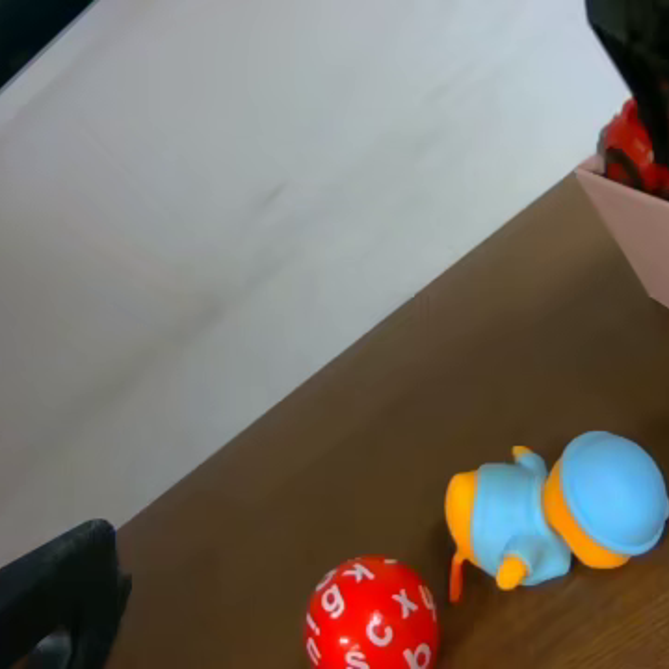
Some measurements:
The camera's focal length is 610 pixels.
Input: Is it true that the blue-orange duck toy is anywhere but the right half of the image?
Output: no
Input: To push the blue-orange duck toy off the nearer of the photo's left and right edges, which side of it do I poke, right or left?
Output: left
